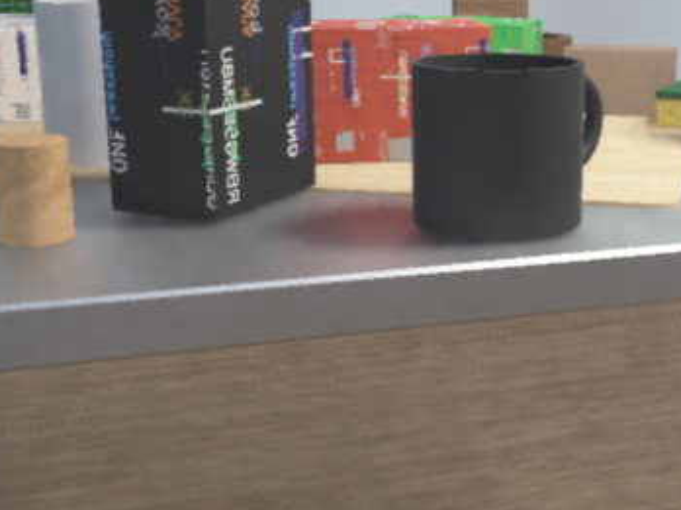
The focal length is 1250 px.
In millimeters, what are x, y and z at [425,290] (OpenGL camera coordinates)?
(37, -15, -545)

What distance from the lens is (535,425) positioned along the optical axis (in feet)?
7.681

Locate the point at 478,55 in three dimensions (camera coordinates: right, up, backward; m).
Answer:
(0.070, 0.102, -0.635)

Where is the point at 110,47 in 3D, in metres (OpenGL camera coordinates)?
(-0.111, 0.102, -0.634)

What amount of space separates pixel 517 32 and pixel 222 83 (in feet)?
1.208

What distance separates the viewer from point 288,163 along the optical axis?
0.679 metres

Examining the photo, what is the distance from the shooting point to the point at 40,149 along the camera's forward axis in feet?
1.935

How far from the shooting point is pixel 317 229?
61.8 cm

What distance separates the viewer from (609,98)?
3.137 feet

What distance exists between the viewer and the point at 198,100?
2.019 feet

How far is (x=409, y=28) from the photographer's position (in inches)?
29.51

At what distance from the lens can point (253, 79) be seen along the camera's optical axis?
64.2 cm

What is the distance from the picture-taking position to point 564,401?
244.7cm

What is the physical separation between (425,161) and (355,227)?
0.054m
